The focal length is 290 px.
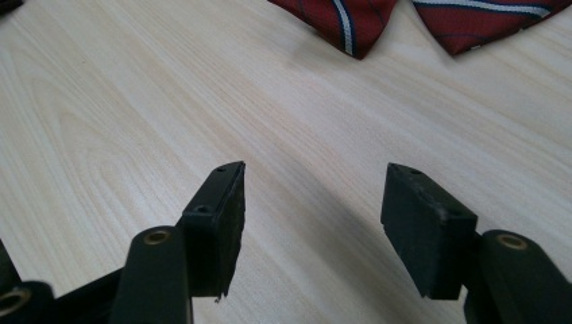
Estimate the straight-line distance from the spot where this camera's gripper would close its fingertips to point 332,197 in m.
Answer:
0.031

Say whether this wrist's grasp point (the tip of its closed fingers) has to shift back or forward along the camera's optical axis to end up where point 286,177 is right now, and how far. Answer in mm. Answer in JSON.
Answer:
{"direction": "forward", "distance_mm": 33}

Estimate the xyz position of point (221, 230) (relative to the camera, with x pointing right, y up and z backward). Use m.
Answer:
(-0.016, -0.017, -0.072)

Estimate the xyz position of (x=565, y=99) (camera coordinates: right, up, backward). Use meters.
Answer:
(0.126, 0.028, -0.131)

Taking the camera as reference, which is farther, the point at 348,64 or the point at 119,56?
the point at 119,56

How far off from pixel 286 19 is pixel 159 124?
0.317ft

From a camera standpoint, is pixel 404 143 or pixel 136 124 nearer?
pixel 404 143

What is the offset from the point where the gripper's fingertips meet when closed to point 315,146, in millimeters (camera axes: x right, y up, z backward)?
(6, 14, -35)

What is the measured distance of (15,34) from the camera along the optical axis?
218 mm

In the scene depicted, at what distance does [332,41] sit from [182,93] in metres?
0.090

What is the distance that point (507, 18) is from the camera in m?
0.138

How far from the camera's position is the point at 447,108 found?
0.140 metres

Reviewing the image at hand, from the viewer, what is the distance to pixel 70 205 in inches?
6.47

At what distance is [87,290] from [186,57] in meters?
0.150

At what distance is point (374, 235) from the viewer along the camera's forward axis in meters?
0.130

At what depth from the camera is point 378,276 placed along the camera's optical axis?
125mm

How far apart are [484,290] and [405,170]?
0.038 m

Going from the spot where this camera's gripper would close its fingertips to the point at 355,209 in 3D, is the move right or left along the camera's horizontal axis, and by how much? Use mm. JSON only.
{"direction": "right", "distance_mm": 23}

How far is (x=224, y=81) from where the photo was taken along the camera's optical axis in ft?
0.555

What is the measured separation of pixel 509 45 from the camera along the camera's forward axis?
14.3 centimetres

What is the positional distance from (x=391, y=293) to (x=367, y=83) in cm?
10.0

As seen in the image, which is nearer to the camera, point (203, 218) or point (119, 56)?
point (203, 218)

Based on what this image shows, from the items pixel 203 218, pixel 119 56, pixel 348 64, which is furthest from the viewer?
pixel 119 56

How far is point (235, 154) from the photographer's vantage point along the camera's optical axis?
15.4 centimetres

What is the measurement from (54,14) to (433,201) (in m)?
0.279

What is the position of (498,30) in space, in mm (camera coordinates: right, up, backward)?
(102, 63, -139)

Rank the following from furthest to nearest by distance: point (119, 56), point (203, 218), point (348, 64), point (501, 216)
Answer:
point (119, 56), point (348, 64), point (501, 216), point (203, 218)
